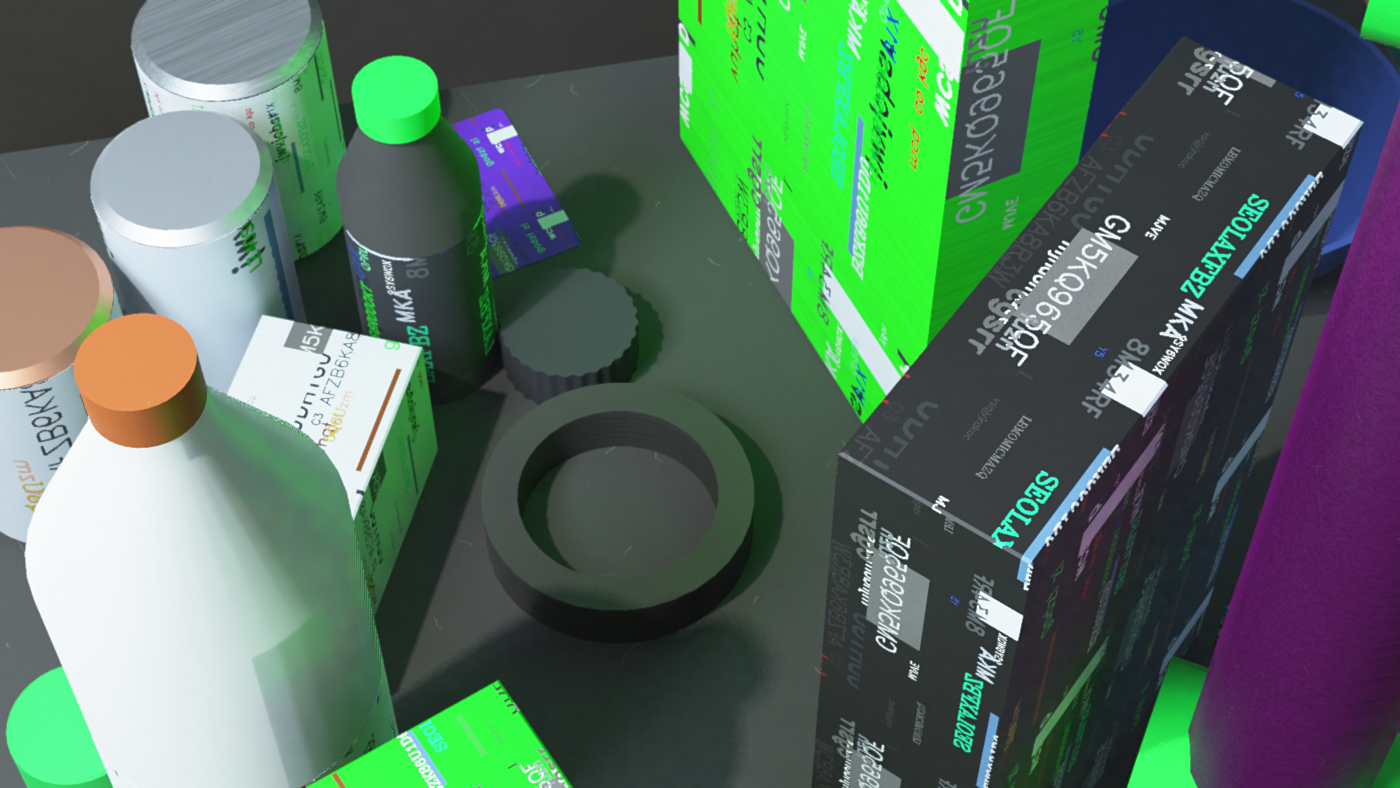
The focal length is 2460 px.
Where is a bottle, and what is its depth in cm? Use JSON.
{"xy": [418, 229], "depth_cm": 89.2}
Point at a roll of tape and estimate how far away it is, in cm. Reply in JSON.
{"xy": [606, 427], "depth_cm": 95.6}
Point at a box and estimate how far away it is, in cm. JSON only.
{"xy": [1076, 446], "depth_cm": 62.2}
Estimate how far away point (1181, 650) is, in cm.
90.0
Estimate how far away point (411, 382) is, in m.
0.907
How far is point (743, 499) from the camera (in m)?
0.924
